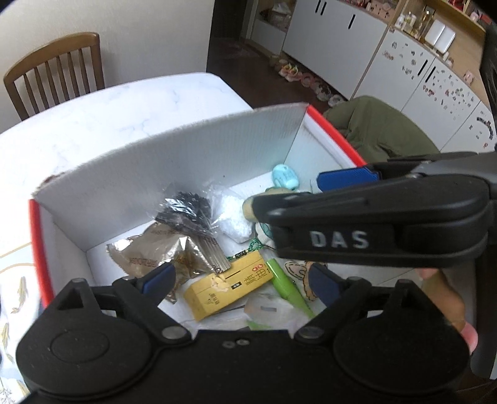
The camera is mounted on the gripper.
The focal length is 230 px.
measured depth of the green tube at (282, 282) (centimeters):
21.1
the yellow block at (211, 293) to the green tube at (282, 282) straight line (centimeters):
7.0
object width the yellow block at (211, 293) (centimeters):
2.6
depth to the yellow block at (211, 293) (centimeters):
18.2
